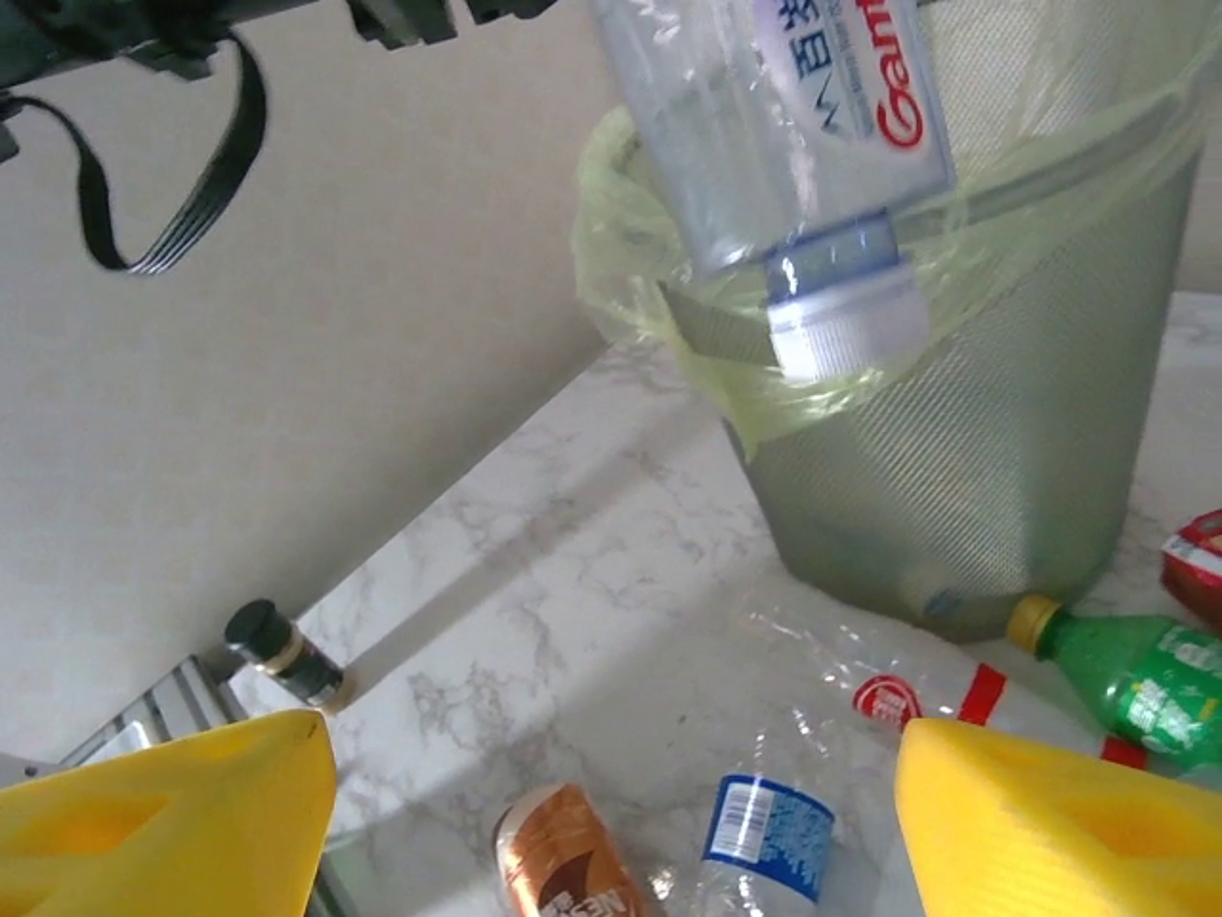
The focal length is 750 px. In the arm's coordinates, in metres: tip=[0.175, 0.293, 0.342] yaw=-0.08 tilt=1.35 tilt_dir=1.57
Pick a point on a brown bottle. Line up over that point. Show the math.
Brown bottle: at (564, 862)
Going straight down, the gripper lands: below the picture
Error right in the picture ≈ -0.128 m
Error up in the picture ≈ 0.114 m
Picture right, in the arm's axes = (cos(yaw), sin(yaw)) = (cos(-0.08), sin(-0.08)) = (0.997, -0.080)
Picture up, in the arm's axes = (-sin(yaw), cos(yaw)) = (0.080, 0.997)
Move = error right × picture right + error up × picture up = -0.128 × (0.997, -0.080) + 0.114 × (0.080, 0.997) = (-0.118, 0.124) m
Goal = tip + move = (0.175, 0.293) + (-0.118, 0.124) = (0.057, 0.417) m
Length of the move = √((-0.118)² + 0.124²) = 0.171 m
Already lined up (within 0.02 m)? 0.171 ≥ 0.02, so no
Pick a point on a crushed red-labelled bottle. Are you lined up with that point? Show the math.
Crushed red-labelled bottle: at (898, 694)
Going straight down, the gripper lands: below the picture
Error right in the picture ≈ 0.047 m
Error up in the picture ≈ 0.173 m
Picture right, in the arm's axes = (cos(yaw), sin(yaw)) = (cos(-0.08), sin(-0.08)) = (0.997, -0.080)
Picture up, in the arm's axes = (-sin(yaw), cos(yaw)) = (0.080, 0.997)
Move = error right × picture right + error up × picture up = 0.047 × (0.997, -0.080) + 0.173 × (0.080, 0.997) = (0.061, 0.169) m
Goal = tip + move = (0.175, 0.293) + (0.061, 0.169) = (0.236, 0.462) m
Length of the move = √(0.061² + 0.169²) = 0.180 m
Lined up (within 0.02 m)? 0.180 ≥ 0.02, so no
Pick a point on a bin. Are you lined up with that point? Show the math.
Bin: at (993, 461)
Going straight down, the gripper lands: below the picture
Error right in the picture ≈ 0.112 m
Error up in the picture ≈ 0.206 m
Picture right, in the arm's axes = (cos(yaw), sin(yaw)) = (cos(-0.08), sin(-0.08)) = (0.997, -0.080)
Picture up, in the arm's axes = (-sin(yaw), cos(yaw)) = (0.080, 0.997)
Move = error right × picture right + error up × picture up = 0.112 × (0.997, -0.080) + 0.206 × (0.080, 0.997) = (0.128, 0.196) m
Goal = tip + move = (0.175, 0.293) + (0.128, 0.196) = (0.303, 0.489) m
Length of the move = √(0.128² + 0.196²) = 0.234 m
Lined up (within 0.02 m)? 0.234 ≥ 0.02, so no
